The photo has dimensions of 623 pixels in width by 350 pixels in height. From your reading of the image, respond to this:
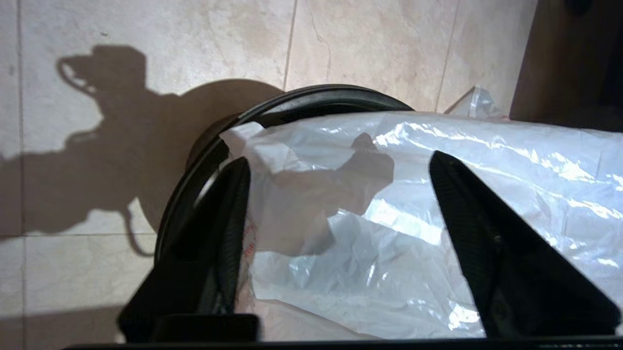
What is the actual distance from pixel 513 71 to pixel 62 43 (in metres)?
0.70

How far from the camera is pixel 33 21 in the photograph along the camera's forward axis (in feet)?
1.13

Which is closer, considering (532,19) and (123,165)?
(123,165)

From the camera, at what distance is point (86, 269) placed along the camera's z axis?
41.9 cm

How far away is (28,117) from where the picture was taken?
36.0 cm

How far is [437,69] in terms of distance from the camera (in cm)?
58.3

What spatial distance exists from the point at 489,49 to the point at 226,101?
506mm

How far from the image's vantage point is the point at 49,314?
413 millimetres

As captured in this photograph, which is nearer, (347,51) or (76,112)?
(76,112)

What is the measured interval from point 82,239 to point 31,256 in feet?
0.18

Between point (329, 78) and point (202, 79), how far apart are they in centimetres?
19.1

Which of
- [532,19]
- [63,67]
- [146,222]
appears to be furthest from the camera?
[532,19]

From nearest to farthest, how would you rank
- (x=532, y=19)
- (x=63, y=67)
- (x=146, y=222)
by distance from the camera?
(x=63, y=67)
(x=146, y=222)
(x=532, y=19)

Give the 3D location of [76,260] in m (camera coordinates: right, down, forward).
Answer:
(-0.309, 0.105, 0.412)

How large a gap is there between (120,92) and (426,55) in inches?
19.34

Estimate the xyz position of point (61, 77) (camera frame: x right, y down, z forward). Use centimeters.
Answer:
(-29.0, -12.0, 36.3)

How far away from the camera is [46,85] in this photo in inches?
14.16

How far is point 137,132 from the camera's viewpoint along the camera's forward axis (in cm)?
40.7

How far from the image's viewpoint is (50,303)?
1.349 feet

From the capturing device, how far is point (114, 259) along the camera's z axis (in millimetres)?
430

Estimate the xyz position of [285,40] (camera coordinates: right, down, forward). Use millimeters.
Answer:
(-38, -203, 456)

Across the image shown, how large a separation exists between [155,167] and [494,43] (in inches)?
24.54

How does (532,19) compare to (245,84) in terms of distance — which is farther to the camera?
(532,19)
